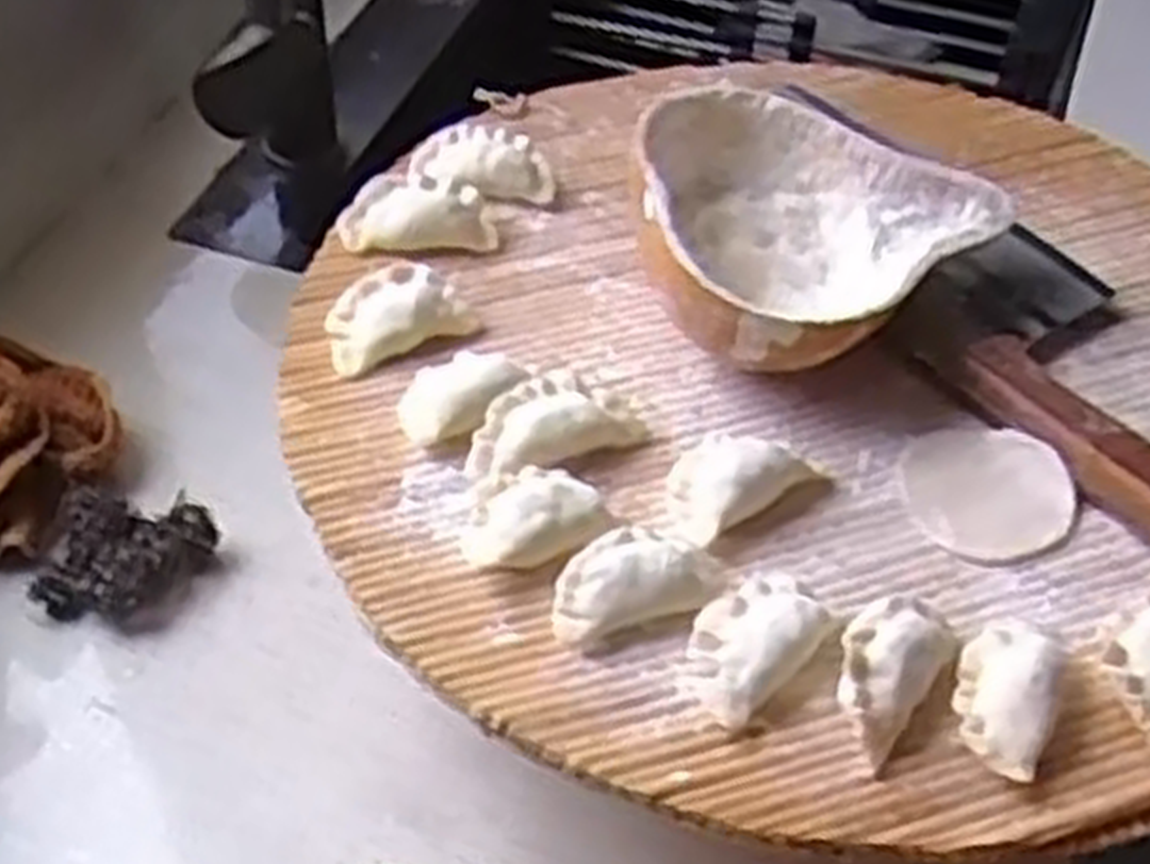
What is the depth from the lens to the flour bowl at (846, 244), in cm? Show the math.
Edge pixels: (640, 222), (1012, 222)
True size parallel to the image plane ≈ 14.4 cm
Size in the image = 1012 − 640 = 372 px
Focal length ≈ 1470 px
Depth = focal length × true size ÷ size in the image = 1470 × 14.4 ÷ 372 = 56.9 cm
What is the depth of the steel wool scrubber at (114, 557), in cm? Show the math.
Edge pixels: (43, 563), (217, 562)
True size parallel to the image plane ≈ 7.7 cm
Size in the image = √((217 − 43)² + (563 − 562)²) = 174 px
Depth = focal length × true size ÷ size in the image = 1470 × 7.7 ÷ 174 = 65.1 cm
